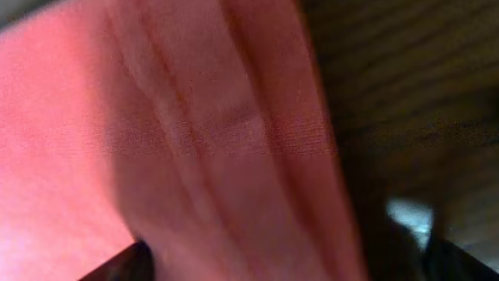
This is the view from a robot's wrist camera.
To center on the red cloth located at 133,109, the arm must translate left.
In the gripper's camera frame, the direction toward the red cloth is up.
In this image, the depth of the red cloth is roughly 79 millimeters.
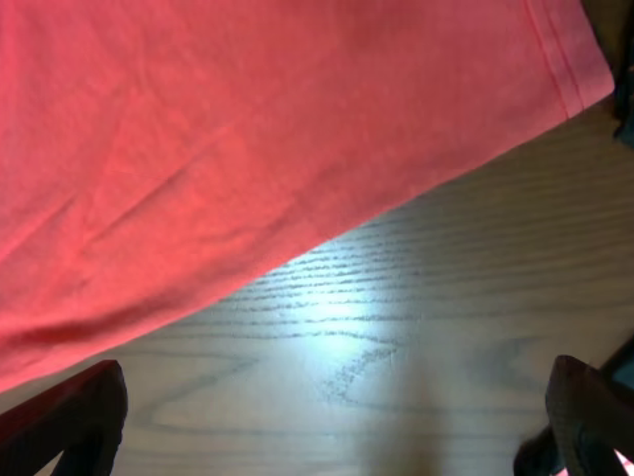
To center on the red cloth located at 161,139, the arm must translate left.
In the gripper's camera frame, the direction toward the red cloth located at 161,139 is up.
In this image, the depth of the red cloth located at 161,139 is roughly 213 millimeters.
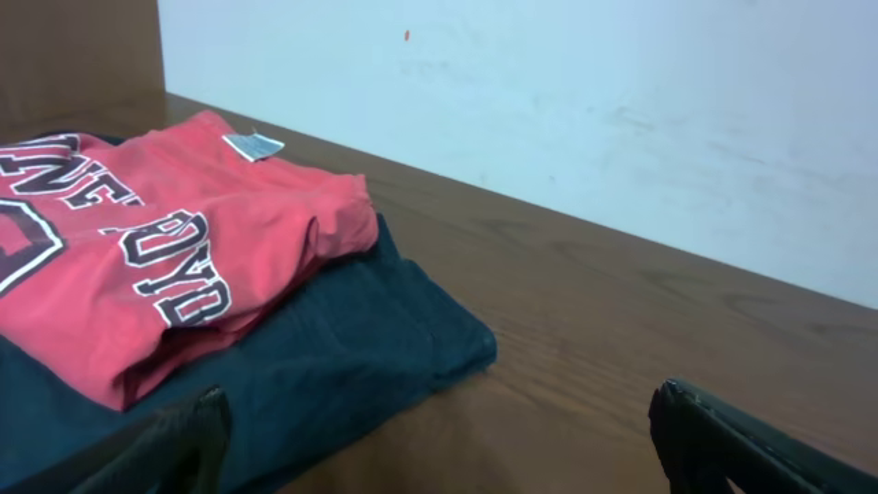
To center on the red cloth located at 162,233, the arm must translate left.
In this image, the depth of the red cloth is roughly 224 millimeters.
